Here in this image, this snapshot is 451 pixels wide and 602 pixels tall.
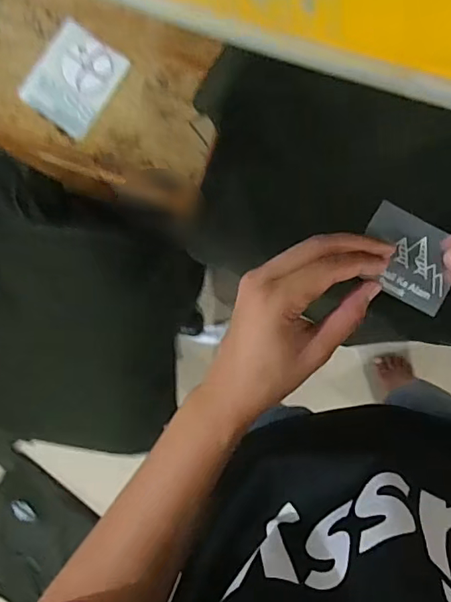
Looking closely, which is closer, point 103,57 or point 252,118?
point 252,118

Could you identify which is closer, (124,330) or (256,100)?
(256,100)

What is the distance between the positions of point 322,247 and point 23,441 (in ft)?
3.04

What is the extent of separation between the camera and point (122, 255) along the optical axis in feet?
3.45

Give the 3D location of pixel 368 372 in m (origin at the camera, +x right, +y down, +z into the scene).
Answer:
(0.369, 0.184, 1.272)

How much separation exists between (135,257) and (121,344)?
0.634 feet

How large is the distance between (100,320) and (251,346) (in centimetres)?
83.6

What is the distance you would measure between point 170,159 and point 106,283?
0.55 metres

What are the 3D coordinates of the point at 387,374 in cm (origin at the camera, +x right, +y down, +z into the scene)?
(41.5, 18.8, 126.1)

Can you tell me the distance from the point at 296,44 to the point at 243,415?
8.30 inches

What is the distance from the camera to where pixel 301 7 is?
16.5 cm

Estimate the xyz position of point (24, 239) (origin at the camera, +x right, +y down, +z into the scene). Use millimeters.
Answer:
(-376, -114, 967)

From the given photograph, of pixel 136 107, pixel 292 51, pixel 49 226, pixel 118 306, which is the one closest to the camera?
pixel 292 51

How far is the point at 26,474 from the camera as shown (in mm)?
1378

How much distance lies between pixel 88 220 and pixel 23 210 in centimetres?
11.6

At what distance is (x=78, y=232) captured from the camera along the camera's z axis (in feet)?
3.28

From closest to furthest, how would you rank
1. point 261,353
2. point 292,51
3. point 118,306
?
point 292,51 → point 261,353 → point 118,306

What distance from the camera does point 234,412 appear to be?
1.026ft

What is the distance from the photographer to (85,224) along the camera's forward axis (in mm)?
998

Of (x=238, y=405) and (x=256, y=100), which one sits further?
(x=256, y=100)

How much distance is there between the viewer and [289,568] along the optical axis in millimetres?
266

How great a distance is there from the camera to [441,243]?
31.2 cm

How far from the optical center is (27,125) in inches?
23.11
